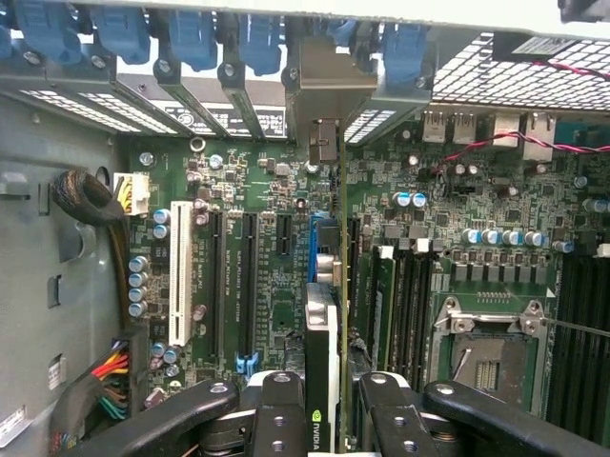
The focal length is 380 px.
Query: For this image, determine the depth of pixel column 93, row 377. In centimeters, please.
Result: 18.6 cm
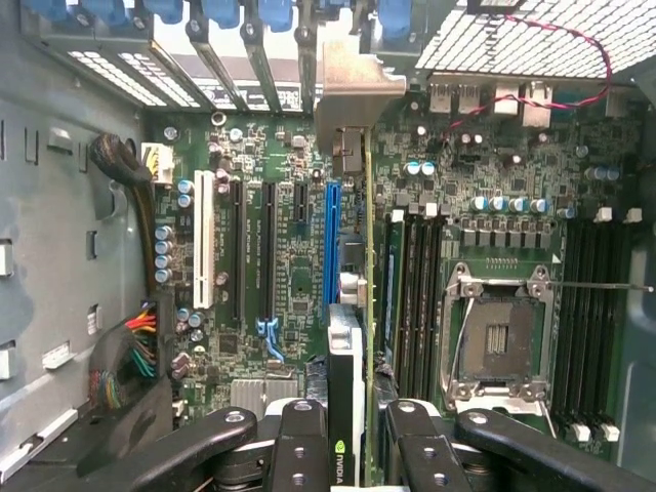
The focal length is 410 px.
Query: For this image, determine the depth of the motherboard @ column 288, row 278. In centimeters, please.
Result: 26.8 cm
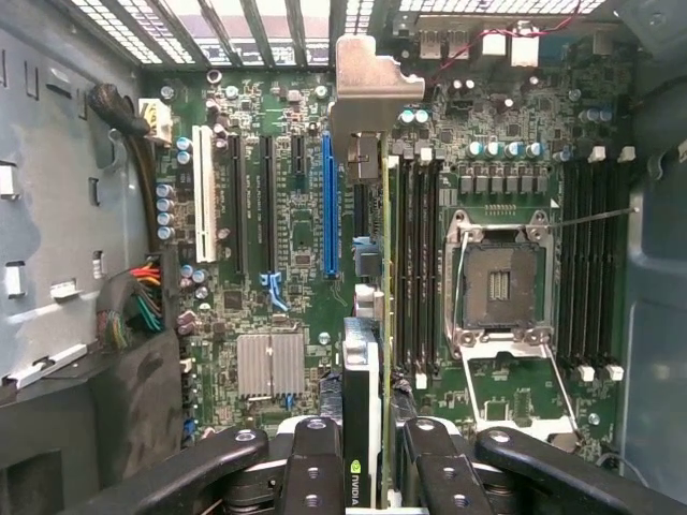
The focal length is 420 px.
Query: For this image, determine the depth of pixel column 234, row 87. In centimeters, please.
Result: 27.4 cm
